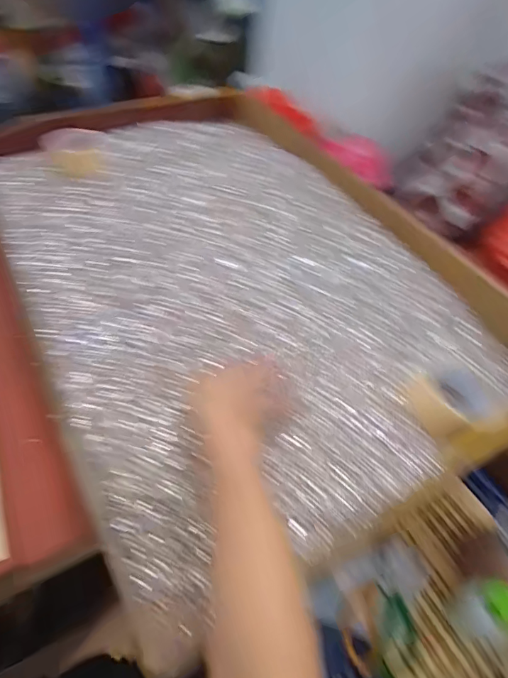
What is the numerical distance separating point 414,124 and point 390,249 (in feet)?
2.13

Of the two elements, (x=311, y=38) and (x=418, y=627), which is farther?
(x=311, y=38)

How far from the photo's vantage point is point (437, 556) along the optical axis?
0.77 m

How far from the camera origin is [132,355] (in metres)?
0.59

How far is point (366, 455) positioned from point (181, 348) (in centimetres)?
27.0

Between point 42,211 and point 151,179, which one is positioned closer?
point 42,211

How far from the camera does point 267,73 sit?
4.319 feet

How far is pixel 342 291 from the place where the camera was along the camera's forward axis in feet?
2.32

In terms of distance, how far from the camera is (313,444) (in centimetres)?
53.8

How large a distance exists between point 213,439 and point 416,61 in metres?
1.10

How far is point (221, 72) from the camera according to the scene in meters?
1.39

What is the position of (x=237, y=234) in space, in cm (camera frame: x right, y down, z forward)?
(-2.9, -18.3, 75.6)

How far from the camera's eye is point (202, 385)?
1.885 ft

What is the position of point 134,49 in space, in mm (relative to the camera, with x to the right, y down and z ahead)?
(-690, -1674, 2390)

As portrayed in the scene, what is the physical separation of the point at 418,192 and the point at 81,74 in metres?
1.78

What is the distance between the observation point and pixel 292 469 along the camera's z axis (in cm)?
51.8

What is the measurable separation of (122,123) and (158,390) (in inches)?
26.27

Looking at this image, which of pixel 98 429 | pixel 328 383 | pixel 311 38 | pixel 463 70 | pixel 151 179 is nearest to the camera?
pixel 98 429

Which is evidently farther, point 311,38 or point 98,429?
point 311,38

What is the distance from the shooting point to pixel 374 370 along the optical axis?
1.987 ft

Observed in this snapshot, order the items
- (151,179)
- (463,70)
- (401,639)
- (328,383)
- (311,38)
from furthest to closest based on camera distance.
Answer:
1. (311,38)
2. (463,70)
3. (151,179)
4. (401,639)
5. (328,383)

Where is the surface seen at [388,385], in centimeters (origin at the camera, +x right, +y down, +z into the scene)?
(17.4, 5.8, 58.9)

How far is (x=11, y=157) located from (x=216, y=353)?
2.093ft
